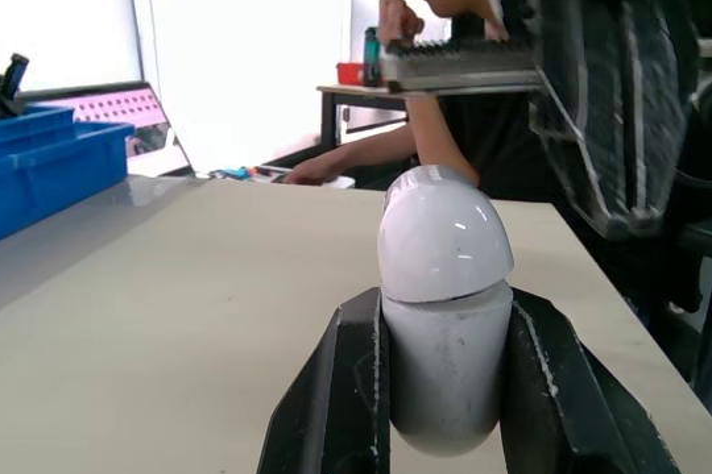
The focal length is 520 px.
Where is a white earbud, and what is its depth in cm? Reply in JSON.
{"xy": [445, 250], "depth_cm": 7.6}
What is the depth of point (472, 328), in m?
0.075
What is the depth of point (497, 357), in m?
0.077
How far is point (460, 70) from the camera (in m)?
0.121
